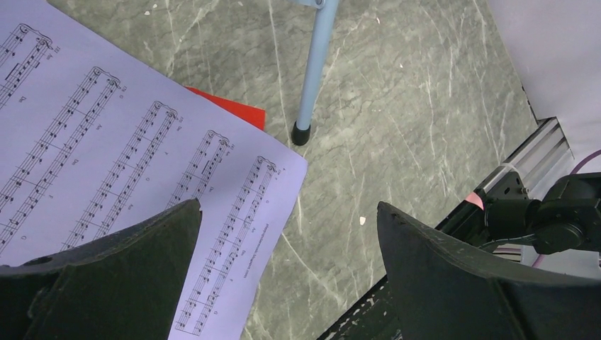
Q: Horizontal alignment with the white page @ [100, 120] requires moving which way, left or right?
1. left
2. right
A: 1
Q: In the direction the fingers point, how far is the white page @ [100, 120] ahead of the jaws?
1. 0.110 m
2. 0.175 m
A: 1
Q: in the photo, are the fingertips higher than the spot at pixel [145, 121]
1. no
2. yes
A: 1
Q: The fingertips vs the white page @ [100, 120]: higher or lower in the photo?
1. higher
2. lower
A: 2
